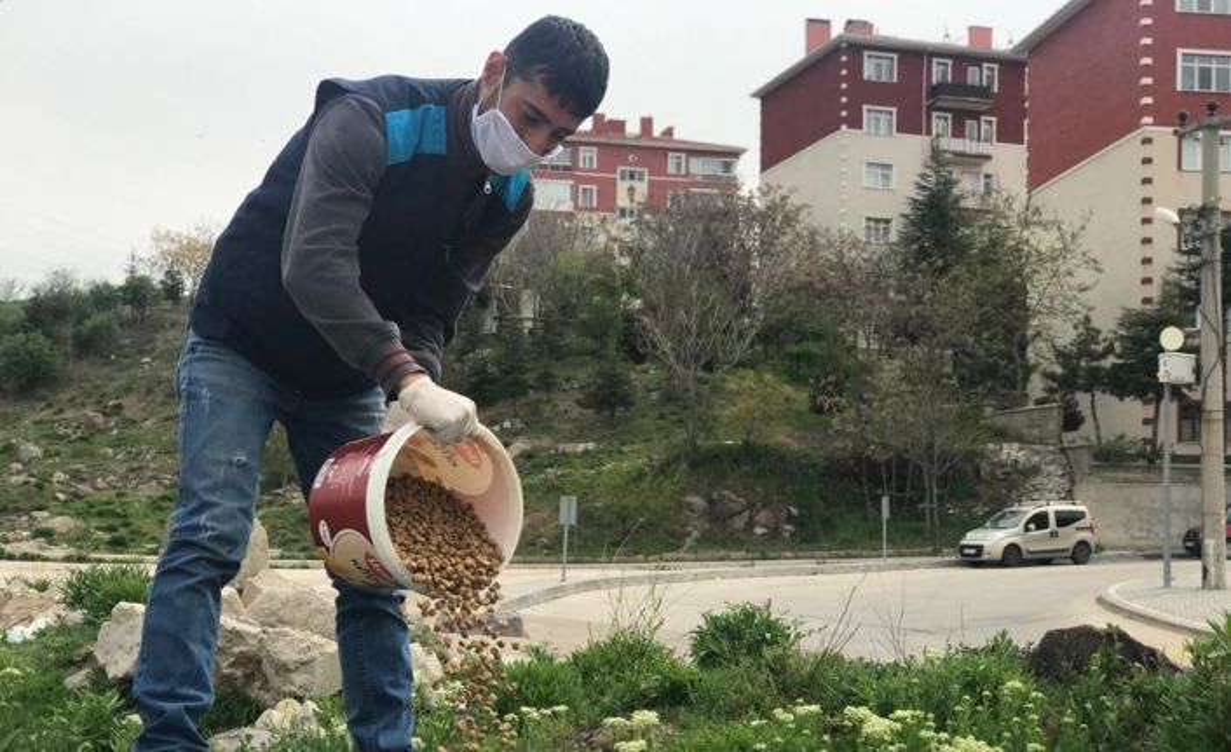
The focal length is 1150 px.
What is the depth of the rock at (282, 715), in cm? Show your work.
Edge pixels: (253, 723), (319, 723)
Real span ≈ 22.4 cm
Span in the image = 319 − 253 = 66 px
Depth = focal length × real span ÷ span in the image = 1150 × 22.4 ÷ 66 = 390.3 cm
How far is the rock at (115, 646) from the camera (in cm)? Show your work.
Edge pixels: (124, 601), (111, 680)
Real span ≈ 33.3 cm
Span in the image = √((124 − 111)² + (680 − 601)²) = 80 px
Depth = focal length × real span ÷ span in the image = 1150 × 33.3 ÷ 80 = 478.7 cm
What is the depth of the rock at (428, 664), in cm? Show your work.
Edge pixels: (415, 642), (415, 686)
Real span ≈ 18.5 cm
Span in the image = 686 − 642 = 44 px
Depth = focal length × real span ÷ span in the image = 1150 × 18.5 ÷ 44 = 483.5 cm
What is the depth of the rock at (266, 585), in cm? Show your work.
Edge pixels: (242, 602), (289, 579)
Real span ≈ 30.7 cm
Span in the image = √((289 − 242)² + (602 − 579)²) = 52 px
Depth = focal length × real span ÷ span in the image = 1150 × 30.7 ÷ 52 = 678.9 cm
